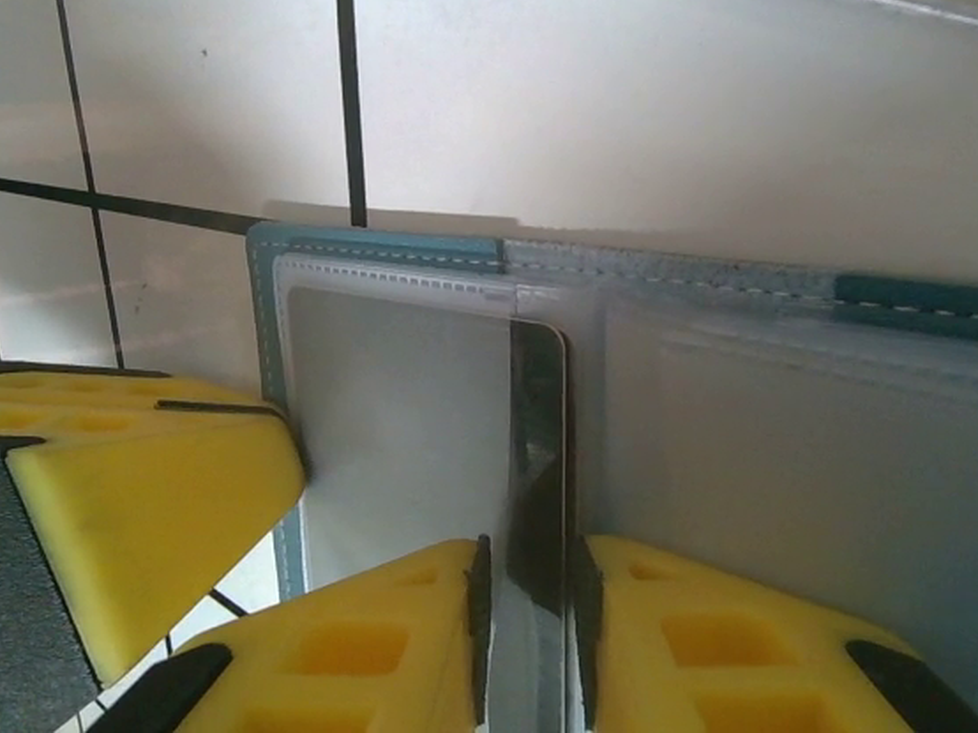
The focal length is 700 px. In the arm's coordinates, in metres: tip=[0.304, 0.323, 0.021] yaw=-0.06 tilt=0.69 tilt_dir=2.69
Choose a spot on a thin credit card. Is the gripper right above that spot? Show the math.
Thin credit card: pixel (537, 451)
Where the gripper would land: (565, 551)
Gap right in the image ≈ -0.004 m
Gap up in the image ≈ 0.014 m
Image right, in the arm's axes = (cos(yaw), sin(yaw)) = (cos(-0.06), sin(-0.06)) = (0.998, -0.060)
Image up, in the arm's axes = (-sin(yaw), cos(yaw)) = (0.060, 0.998)
Move = gap right · image right + gap up · image up = -0.004 · (0.998, -0.060) + 0.014 · (0.060, 0.998) = (-0.003, 0.014) m
Target = tip + move = (0.304, 0.323) + (-0.003, 0.014) = (0.301, 0.337) m
Length of the move = √((-0.003)² + 0.014²) = 0.014 m
Lined up (within 0.02 m)? 0.014 < 0.02, so yes
